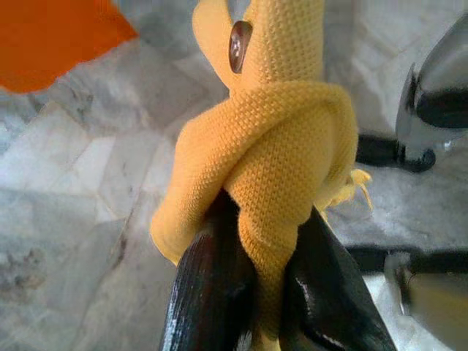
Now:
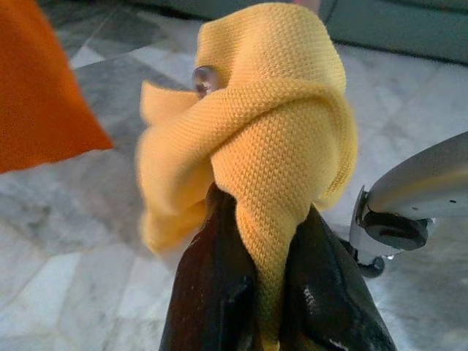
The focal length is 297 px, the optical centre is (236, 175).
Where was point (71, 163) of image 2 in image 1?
[109, 55]
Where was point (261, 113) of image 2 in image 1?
moved
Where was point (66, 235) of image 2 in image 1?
[105, 121]
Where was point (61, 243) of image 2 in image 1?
[100, 127]
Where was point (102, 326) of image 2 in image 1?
[130, 196]
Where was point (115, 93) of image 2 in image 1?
out of view
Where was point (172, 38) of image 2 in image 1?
out of view
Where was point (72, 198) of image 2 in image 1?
[109, 88]
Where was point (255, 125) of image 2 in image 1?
moved
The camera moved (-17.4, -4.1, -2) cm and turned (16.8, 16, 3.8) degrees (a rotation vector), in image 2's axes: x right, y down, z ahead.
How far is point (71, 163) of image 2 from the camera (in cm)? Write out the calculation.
Same point in image 1: (109, 55)
Lens distortion: small
Corrected for the turn = (109, 55) rotated by (-16.8, -16, -3.8) degrees = (3, 148)
Disparity in x = 3 - 71 = -68 px
Pixels from centre = 3 - 236 = -233 px
Depth = (focal length * move right - pixels from centre * move ahead) / disparity = (297 * (-17.4) - (-233) * (-2)) / (-68) = (-5167.8 - 466) / (-68) = -5633.8 / (-68) = 82.9 cm
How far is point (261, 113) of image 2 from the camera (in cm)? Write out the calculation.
Same point in image 1: it moved, so can't triangulate
Depth by eye: about 6.3 cm
